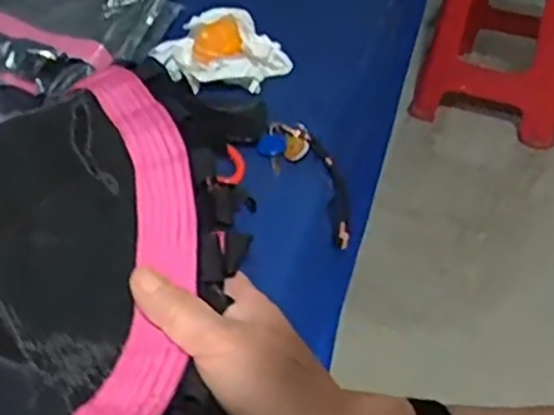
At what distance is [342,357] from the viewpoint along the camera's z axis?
1471 mm

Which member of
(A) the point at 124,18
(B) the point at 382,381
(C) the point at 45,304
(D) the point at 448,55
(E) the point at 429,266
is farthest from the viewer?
(D) the point at 448,55

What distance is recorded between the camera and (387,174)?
6.154 feet

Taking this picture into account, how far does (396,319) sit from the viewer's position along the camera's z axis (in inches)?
61.33

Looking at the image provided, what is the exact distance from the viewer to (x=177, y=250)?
419 millimetres

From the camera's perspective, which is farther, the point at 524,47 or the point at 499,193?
the point at 524,47

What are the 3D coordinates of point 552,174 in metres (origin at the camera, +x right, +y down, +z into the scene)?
(0.665, -0.078, 1.779)

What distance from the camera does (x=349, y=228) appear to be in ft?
2.714

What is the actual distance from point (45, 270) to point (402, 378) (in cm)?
117.5

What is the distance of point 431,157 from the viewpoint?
1.957 m

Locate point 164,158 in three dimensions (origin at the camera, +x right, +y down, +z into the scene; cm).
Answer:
(-7.4, -3.2, 47.5)

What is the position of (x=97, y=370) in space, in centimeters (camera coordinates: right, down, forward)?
(-9.3, 8.4, 37.1)

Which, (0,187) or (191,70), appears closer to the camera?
(0,187)

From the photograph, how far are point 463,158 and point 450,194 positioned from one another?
159mm

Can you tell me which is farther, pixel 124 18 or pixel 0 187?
pixel 124 18

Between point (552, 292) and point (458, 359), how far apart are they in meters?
0.319

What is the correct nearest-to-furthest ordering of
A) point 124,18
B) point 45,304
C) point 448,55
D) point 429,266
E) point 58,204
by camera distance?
point 45,304 → point 58,204 → point 124,18 → point 429,266 → point 448,55

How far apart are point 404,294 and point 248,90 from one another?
88.3 centimetres

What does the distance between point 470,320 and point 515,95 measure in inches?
27.69

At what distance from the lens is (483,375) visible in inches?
59.35

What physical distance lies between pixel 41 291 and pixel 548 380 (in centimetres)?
132.6

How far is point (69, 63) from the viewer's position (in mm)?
712

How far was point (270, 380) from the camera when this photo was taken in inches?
13.77
